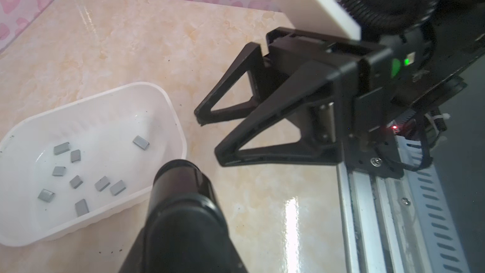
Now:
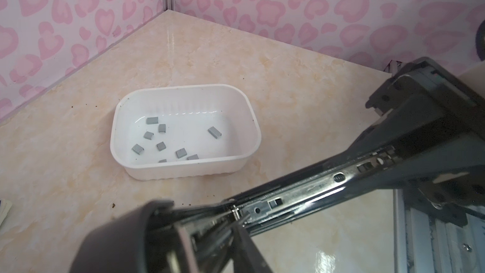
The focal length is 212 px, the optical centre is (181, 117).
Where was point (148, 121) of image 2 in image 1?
[56, 151]
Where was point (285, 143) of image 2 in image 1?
[222, 132]
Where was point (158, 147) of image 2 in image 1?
[73, 184]
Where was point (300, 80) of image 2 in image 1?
[231, 47]
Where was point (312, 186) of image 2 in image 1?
moved
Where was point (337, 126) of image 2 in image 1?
hidden
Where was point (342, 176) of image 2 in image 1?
moved
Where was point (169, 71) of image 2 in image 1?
[77, 73]
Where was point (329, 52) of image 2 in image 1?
[259, 4]
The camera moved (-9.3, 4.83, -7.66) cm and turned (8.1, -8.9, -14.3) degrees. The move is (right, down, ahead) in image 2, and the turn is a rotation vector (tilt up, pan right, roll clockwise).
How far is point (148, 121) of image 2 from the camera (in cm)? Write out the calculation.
Same point in image 1: (56, 151)
Lens distortion: small
Without the rotation = (56, 151) rotated by (-8.1, 8.9, 14.3) degrees = (87, 152)
Parallax in x = 87 - 148 = -61 px
Pixels from centre = 87 - 181 = -94 px
Depth = (focal length × move right - pixels from centre × move ahead) / parallax = (212 × (-9.3) - (-94) × (-7.66)) / (-61) = (-1971.6 - 720.04) / (-61) = -2691.64 / (-61) = 44.1 cm
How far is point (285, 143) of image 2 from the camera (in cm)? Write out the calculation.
Same point in image 1: (222, 132)
Lens distortion: small
Without the rotation = (222, 132) rotated by (-8.1, 8.9, 14.3) degrees = (249, 178)
Parallax in x = 249 - 285 = -36 px
Pixels from centre = 249 - 181 = 68 px
Depth = (focal length × move right - pixels from centre × move ahead) / parallax = (212 × (-9.3) - 68 × (-7.66)) / (-36) = (-1971.6 - (-520.88)) / (-36) = -1450.72 / (-36) = 40.3 cm
